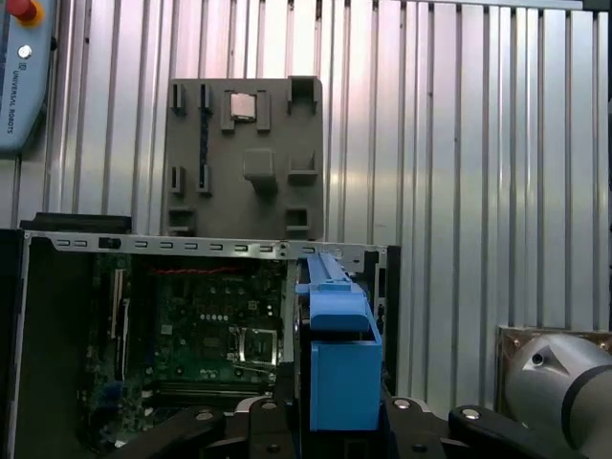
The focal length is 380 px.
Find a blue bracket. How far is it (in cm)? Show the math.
Position in the image: (345, 365)
Edges: (310, 345), (380, 338)
Size in pixels = sqrt((380 - 310)^2 + (345 - 338)^2) = 70 px
Real size ≈ 2.0 cm
Depth = focal length * real size / size in pixels = 380 * 2.0 / 70 = 10.9 cm
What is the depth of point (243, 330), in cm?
48.4
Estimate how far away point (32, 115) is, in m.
0.48
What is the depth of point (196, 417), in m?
0.11
